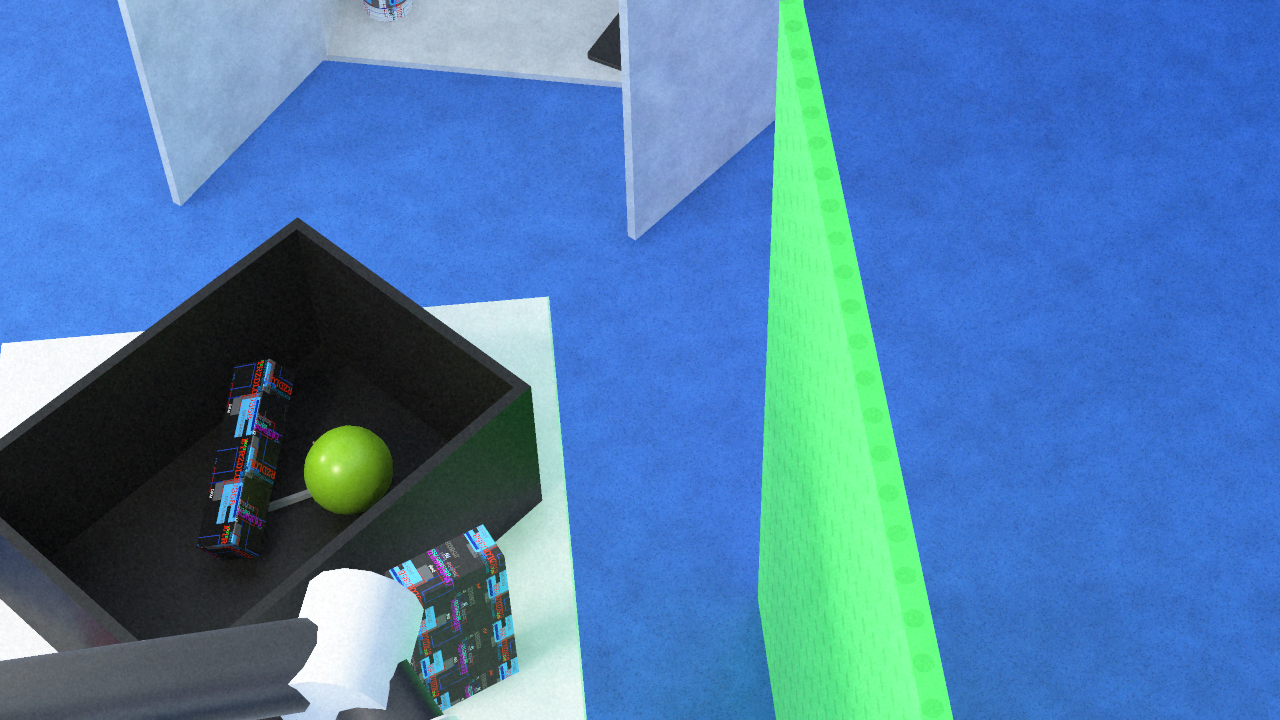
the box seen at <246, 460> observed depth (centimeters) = 196
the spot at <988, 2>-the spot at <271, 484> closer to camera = spot at <271, 484>
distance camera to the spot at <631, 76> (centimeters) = 278
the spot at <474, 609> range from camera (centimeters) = 179
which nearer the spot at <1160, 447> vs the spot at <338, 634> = spot at <338, 634>
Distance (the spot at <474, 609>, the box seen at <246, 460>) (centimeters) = 30
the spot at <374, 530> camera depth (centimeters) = 180
